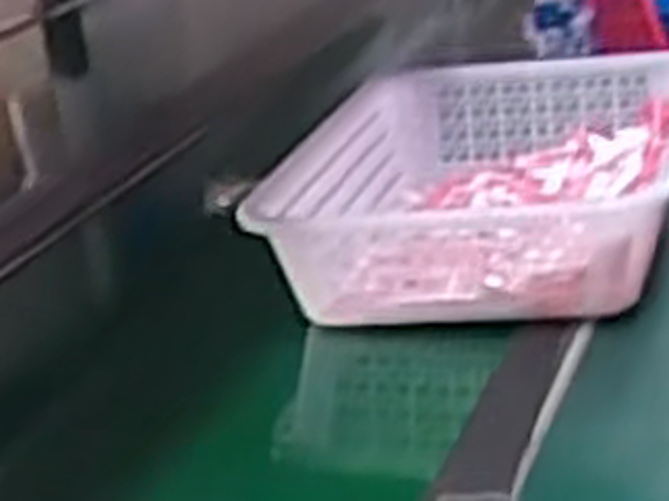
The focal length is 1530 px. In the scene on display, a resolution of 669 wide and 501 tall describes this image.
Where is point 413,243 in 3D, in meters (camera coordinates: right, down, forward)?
(0.048, -0.004, 0.921)

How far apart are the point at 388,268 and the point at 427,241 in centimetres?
3.1

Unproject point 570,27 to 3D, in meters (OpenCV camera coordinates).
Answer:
(0.240, -0.225, 1.561)

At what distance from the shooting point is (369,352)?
0.960 metres

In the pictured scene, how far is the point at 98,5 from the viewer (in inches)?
92.24

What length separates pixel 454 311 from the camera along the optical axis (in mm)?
933

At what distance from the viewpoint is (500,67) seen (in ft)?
4.035

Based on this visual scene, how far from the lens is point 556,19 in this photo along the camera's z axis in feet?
5.143

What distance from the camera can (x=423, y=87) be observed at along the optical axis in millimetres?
1210

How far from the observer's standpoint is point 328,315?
96.0cm

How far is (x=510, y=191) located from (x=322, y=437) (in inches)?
8.97

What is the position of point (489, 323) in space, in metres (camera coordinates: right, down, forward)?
(0.095, 0.045, 0.929)

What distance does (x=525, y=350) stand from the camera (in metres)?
0.900

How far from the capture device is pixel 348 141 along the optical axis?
1159 mm
